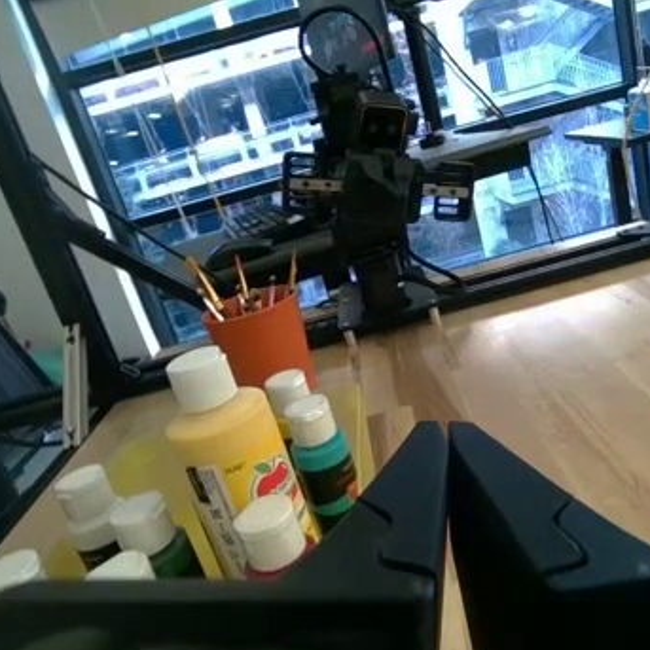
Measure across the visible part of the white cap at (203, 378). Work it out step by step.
True size ≈ 2.6 cm
Endpoints: (173, 391), (229, 368)
Size in the image = √((229 - 173)² + (391 - 368)²) = 61 px
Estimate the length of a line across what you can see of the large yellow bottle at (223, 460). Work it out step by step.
True size ≈ 4.4 cm
Endpoints: (187, 476), (278, 438)
Size in the image = √((278 - 187)² + (476 - 438)²) = 99 px
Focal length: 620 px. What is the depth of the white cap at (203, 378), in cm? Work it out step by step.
Depth = focal length · true size / size in the image = 620 · 2.6 / 61 = 26.4 cm
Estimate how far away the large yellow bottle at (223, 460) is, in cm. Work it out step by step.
Depth = focal length · true size / size in the image = 620 · 4.4 / 99 = 27.6 cm
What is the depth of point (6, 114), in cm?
66.6
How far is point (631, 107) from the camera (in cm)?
230.8
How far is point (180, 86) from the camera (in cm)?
355.6
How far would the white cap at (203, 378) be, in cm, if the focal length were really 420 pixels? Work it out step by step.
Depth = focal length · true size / size in the image = 420 · 2.6 / 61 = 17.9 cm
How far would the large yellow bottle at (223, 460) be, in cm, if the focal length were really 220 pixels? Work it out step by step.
Depth = focal length · true size / size in the image = 220 · 4.4 / 99 = 9.8 cm
